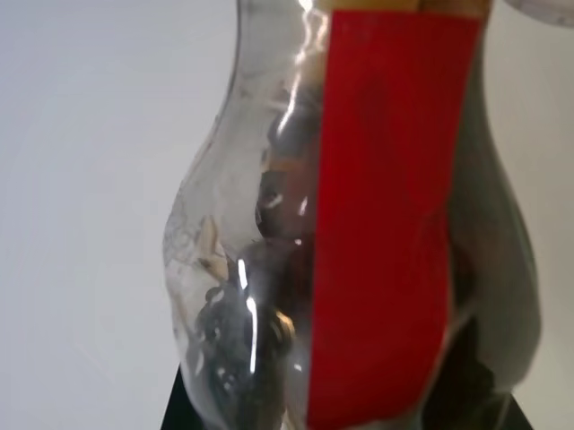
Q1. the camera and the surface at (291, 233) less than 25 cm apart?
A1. Yes.

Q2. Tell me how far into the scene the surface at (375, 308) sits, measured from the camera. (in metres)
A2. I'd say 0.078 m.

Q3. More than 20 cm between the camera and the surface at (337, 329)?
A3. No.

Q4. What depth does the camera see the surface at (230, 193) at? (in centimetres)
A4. Depth: 16.7 cm.

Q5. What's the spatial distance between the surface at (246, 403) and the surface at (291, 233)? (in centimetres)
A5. About 6.5 cm apart.

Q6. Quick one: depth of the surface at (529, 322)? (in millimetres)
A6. Depth: 187 mm.

